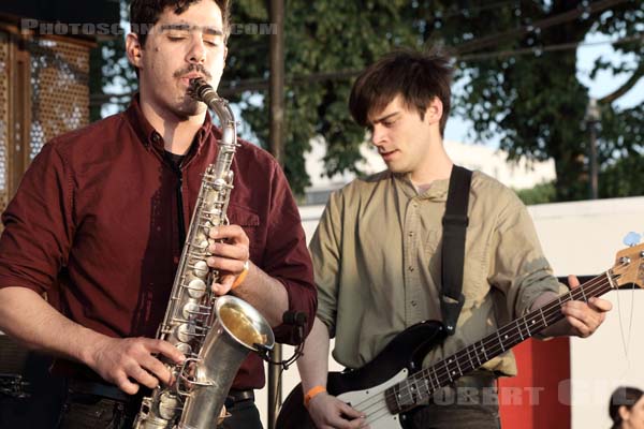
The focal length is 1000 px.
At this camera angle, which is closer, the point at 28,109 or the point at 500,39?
the point at 28,109

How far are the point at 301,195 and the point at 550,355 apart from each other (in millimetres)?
10025

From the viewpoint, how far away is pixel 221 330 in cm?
246

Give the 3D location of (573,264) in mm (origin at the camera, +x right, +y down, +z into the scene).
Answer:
(1159, 230, 4625)

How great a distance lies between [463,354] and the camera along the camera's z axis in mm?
3492

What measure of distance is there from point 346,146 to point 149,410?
11.9 metres

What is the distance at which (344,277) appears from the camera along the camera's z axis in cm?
383

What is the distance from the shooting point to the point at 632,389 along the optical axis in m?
4.18

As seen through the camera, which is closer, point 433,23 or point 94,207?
point 94,207

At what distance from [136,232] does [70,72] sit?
5.02 m

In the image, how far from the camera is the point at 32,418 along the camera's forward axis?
14.4 ft

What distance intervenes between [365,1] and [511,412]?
1027 cm

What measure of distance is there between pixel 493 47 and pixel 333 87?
233 cm

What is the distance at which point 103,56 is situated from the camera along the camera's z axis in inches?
555

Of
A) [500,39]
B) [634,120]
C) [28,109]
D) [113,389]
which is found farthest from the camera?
[634,120]

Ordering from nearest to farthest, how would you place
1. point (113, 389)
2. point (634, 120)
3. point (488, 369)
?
point (113, 389)
point (488, 369)
point (634, 120)

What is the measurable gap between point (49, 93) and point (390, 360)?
4.27 m

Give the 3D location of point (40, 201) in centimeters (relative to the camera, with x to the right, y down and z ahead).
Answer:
(-68, -3, 241)

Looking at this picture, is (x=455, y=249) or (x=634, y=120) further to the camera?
(x=634, y=120)

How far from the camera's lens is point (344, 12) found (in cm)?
1369

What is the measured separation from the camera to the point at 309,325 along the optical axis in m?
2.63

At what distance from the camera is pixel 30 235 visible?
7.80 feet

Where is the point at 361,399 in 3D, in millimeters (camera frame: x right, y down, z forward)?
(143, 677, 3674)
